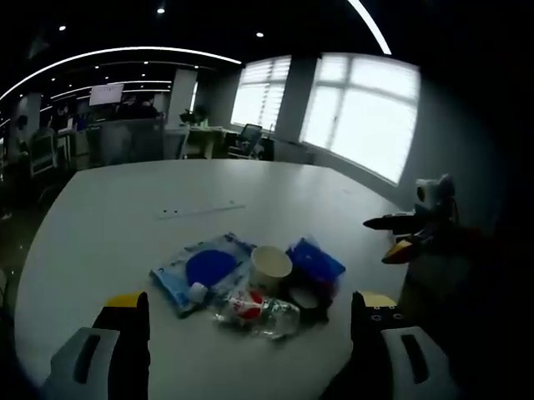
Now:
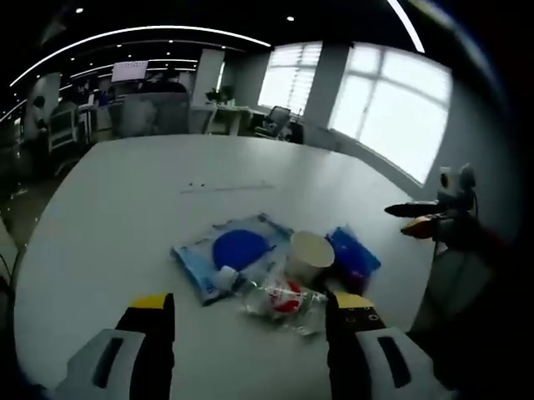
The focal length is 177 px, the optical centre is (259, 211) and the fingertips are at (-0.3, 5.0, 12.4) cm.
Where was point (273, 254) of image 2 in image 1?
[240, 269]
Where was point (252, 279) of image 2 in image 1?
[221, 292]
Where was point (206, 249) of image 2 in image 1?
[180, 269]
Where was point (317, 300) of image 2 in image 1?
[279, 306]
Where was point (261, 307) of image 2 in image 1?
[229, 315]
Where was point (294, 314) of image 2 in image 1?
[258, 320]
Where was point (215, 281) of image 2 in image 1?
[189, 296]
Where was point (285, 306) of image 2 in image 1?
[248, 313]
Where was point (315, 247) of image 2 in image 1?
[274, 260]
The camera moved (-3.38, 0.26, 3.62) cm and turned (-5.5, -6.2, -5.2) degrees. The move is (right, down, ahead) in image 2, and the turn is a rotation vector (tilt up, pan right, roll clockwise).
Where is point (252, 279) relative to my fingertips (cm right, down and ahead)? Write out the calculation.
In image 1: (221, 292)
Lens distortion: too large to triangulate
Estimated depth ~ 24.0 cm
Right of the camera ~ -1.0 cm
Down from the camera ~ 9.7 cm
Offset = (right, down, depth) - fingertips = (-1.0, 9.7, 24.0) - (-0.3, 5.0, 12.4) = (-0.7, 4.7, 11.6) cm
Between the fingers? no
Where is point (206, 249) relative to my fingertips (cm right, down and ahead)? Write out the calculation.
In image 1: (180, 269)
Lens distortion: too large to triangulate
Estimated depth ~ 29.6 cm
Right of the camera ~ -9.3 cm
Down from the camera ~ 6.7 cm
Offset = (right, down, depth) - fingertips = (-9.3, 6.7, 29.6) - (-0.3, 5.0, 12.4) = (-9.0, 1.7, 17.2) cm
Between the fingers? no
